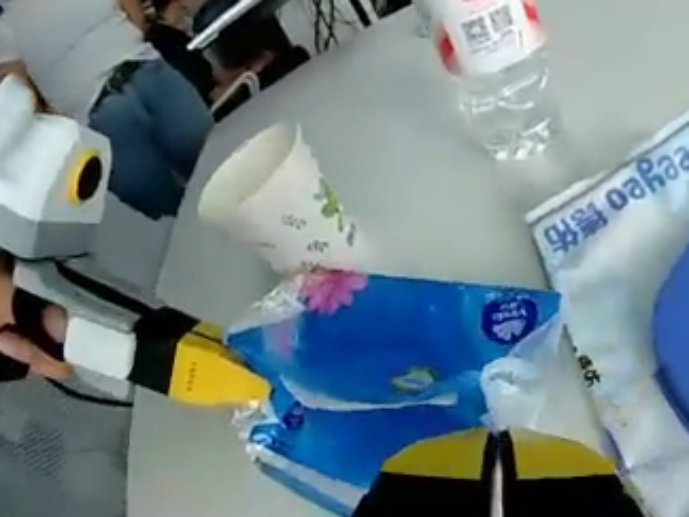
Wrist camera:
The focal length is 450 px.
What distance separates pixel <675, 39> from the camera? Use cm. Return JSON.
=> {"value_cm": 23}
how much further back is pixel <126, 130> compared to pixel <241, 141>
Use cm. Return JSON.
=> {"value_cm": 44}
Need the camera-distance difference: pixel <258, 235> minus pixel <417, 347>. Use cm. Return JSON.
=> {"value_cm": 4}
What's the camera depth reading for pixel <368, 364>? Use cm. Return JSON.
=> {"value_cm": 18}
